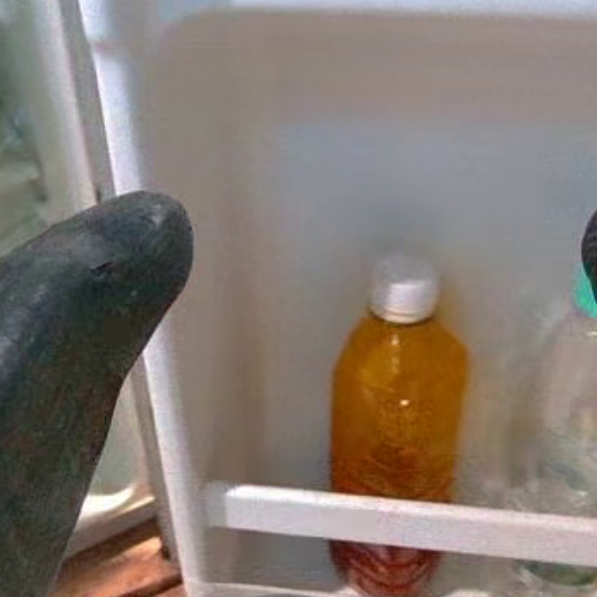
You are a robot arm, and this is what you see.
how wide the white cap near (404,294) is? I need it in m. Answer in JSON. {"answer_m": 0.03}
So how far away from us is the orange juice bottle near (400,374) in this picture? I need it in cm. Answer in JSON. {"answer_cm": 29}
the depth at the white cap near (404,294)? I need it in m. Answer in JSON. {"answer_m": 0.28}
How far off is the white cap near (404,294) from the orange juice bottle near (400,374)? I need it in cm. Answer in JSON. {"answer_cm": 4}
